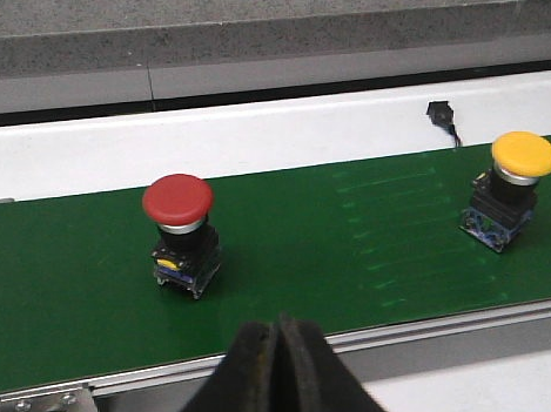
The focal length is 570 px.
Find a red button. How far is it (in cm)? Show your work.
Location: (177, 200)
Edges: (142, 200), (212, 200)
Size in the image = 212 − 142 = 70 px
Real size ≈ 3.7 cm
Depth = focal length × real size ÷ size in the image = 570 × 3.7 ÷ 70 = 30.1 cm
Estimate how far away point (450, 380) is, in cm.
40.7
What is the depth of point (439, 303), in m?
0.36
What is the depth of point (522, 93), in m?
0.63
